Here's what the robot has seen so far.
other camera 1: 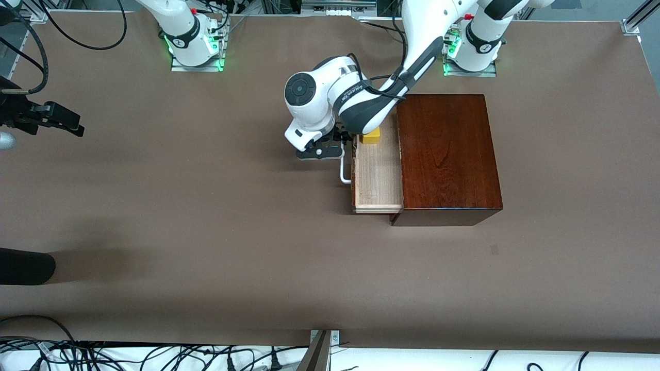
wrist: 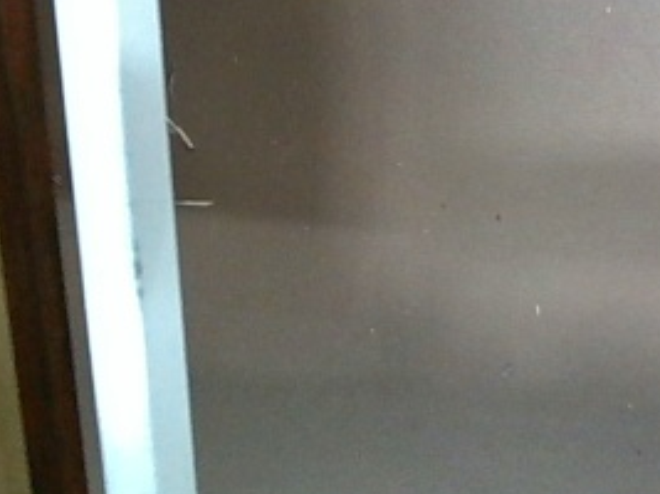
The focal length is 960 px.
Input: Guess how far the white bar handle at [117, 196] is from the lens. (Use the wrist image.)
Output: About 12.9 cm
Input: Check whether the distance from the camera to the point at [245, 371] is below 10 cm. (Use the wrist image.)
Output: No
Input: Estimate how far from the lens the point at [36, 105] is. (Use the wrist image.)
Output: About 17.0 cm
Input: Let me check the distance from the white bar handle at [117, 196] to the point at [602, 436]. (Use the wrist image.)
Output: About 18.6 cm
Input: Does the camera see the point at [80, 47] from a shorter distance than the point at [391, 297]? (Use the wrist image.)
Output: Yes
